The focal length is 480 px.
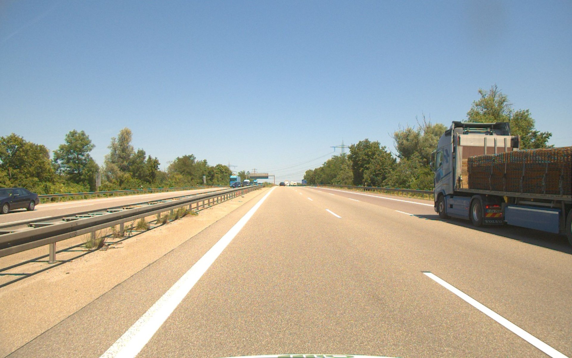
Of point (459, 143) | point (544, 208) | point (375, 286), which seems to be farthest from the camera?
point (459, 143)

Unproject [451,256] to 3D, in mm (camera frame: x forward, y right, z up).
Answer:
(9903, 3303, -1574)

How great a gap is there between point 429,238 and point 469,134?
22.4 ft

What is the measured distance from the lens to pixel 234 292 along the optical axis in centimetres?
649

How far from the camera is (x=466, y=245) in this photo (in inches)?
458

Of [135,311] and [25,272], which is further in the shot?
[25,272]

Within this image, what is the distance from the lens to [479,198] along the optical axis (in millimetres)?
17042

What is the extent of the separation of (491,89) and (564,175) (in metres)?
53.9

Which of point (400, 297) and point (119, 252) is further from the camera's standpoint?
point (119, 252)

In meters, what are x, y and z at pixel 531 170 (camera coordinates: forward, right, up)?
(13.77, 6.91, 0.15)

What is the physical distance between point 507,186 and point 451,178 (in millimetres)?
4675

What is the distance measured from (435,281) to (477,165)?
11943mm

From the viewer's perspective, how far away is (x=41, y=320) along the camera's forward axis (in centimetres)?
528

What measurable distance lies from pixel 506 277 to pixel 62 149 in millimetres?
72540

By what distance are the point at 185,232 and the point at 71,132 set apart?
66162 millimetres

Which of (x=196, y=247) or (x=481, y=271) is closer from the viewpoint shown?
(x=481, y=271)

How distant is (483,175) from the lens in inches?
669

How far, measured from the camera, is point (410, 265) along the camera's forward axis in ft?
28.9

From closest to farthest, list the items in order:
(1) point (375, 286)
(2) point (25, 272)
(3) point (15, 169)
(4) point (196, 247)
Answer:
(1) point (375, 286), (2) point (25, 272), (4) point (196, 247), (3) point (15, 169)

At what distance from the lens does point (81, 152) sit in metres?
69.7

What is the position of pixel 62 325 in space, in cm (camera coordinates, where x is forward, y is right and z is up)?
(498, -236, -148)

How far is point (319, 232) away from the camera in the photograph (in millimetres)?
14266

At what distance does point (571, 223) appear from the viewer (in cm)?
1173
